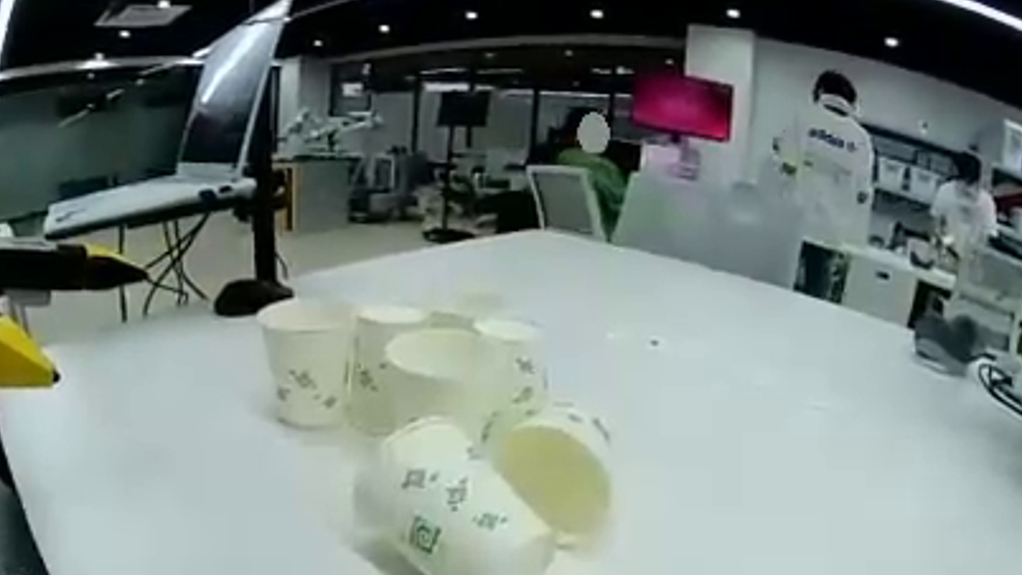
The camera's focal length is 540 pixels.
<question>From end to end, how long is the paper cup located at column 308, row 332?</question>
<answer>9 cm.</answer>
<question>Planning a pinch grasp on the paper cup located at column 308, row 332: how wide is it?</question>
<answer>6 cm.</answer>
